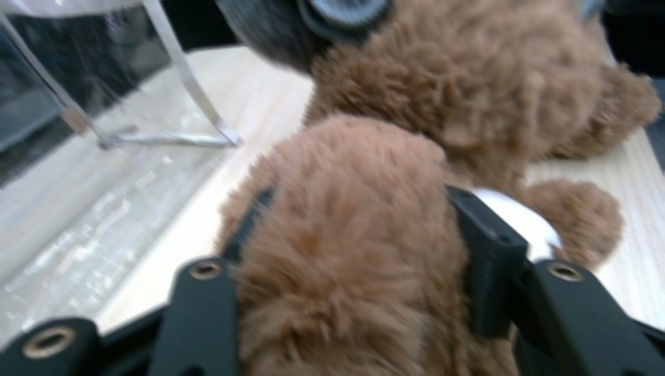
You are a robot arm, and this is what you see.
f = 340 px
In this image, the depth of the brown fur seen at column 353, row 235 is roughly 74 millimeters.
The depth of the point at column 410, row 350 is 65 millimeters.
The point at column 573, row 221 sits 138 millimeters from the camera.
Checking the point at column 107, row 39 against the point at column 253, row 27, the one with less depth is the point at column 253, row 27.
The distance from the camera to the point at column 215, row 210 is 278 millimeters.
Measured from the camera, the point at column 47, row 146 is 431 millimeters away.
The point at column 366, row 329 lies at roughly 65 millimeters from the camera.
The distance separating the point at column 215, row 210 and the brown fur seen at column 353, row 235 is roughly 228 millimeters.
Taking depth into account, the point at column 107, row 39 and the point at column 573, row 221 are 338 millimeters apart.
